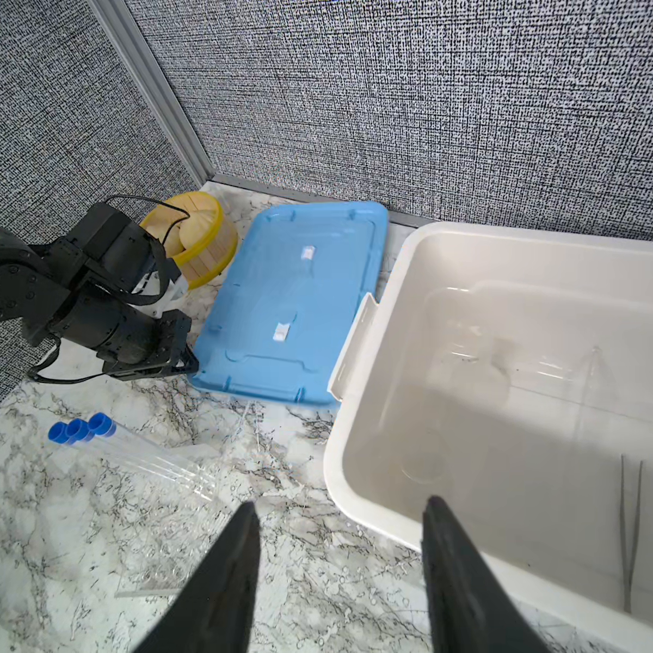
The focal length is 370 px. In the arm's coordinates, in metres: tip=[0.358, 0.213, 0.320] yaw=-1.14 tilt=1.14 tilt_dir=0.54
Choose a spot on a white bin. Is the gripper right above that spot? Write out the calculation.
White bin: at (542, 355)
Where the gripper would land: (407, 589)
Offset right in the image ≈ 0.168 m
Offset up in the image ≈ 0.184 m
Image right, in the arm's axes = (cos(yaw), sin(yaw)) = (cos(-1.14), sin(-1.14)) = (0.418, -0.909)
Image up, in the arm's axes = (-sin(yaw), cos(yaw)) = (0.909, 0.418)
Move = offset right × image right + offset up × image up = 0.168 × (0.418, -0.909) + 0.184 × (0.909, 0.418) = (0.237, -0.076) m
Goal = tip + move = (0.358, 0.213) + (0.237, -0.076) = (0.595, 0.137) m
Length of the move = √(0.237² + (-0.076)²) = 0.249 m
Lined up (within 0.02 m)? 0.249 ≥ 0.02, so no
